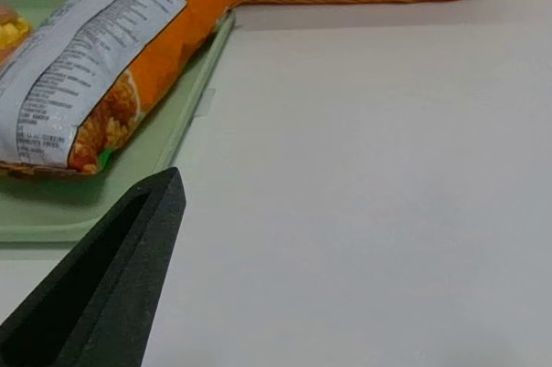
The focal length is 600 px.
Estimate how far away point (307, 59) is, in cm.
38.7
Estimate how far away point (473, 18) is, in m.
0.425
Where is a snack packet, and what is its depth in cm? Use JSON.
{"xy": [63, 101], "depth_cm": 27.5}
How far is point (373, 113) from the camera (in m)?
0.338
